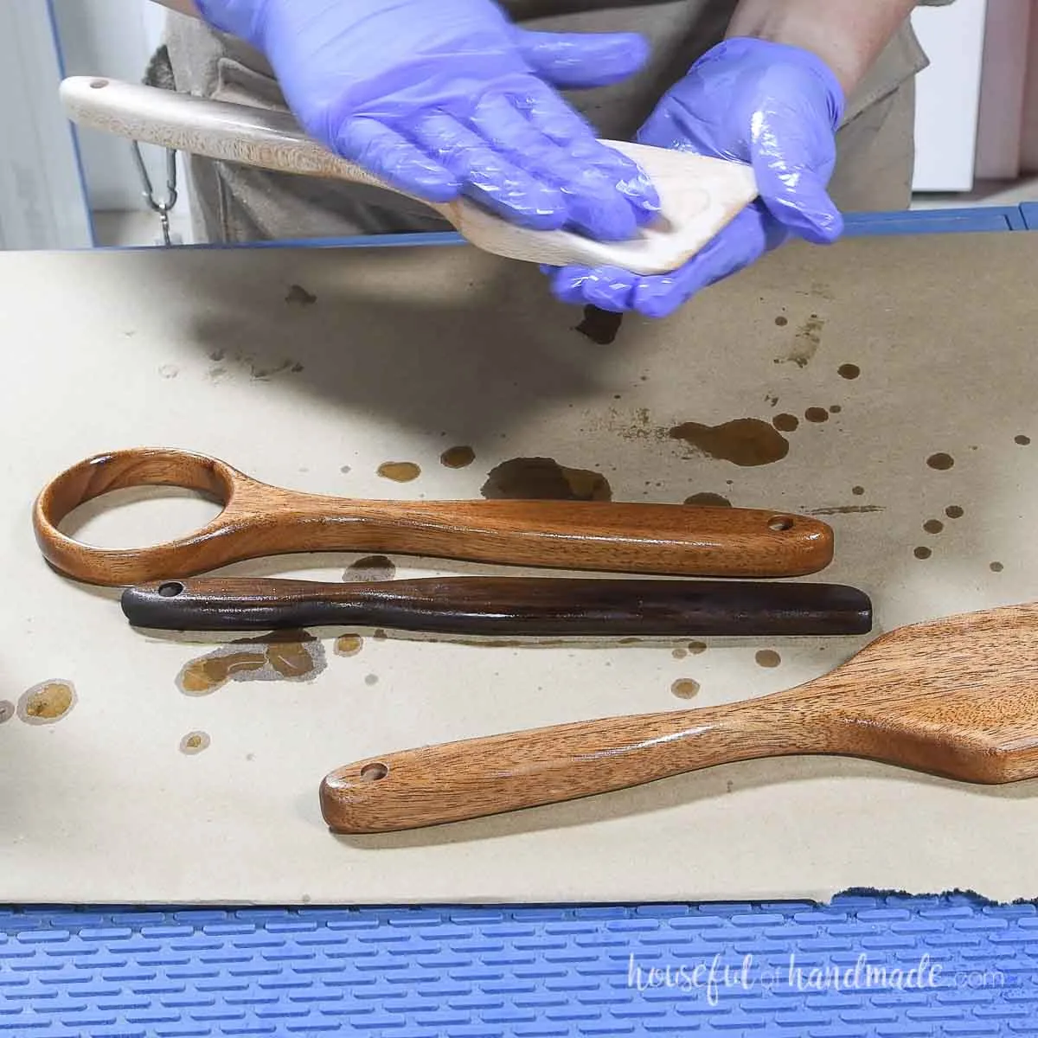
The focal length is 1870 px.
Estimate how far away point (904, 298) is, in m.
0.869
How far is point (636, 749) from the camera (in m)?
0.655
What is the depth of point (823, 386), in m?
0.824
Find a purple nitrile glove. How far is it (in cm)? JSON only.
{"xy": [752, 131], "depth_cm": 77.6}
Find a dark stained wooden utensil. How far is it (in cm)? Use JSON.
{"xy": [419, 528], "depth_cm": 74.1}
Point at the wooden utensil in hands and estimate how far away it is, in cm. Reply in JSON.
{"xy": [289, 149], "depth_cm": 77.7}
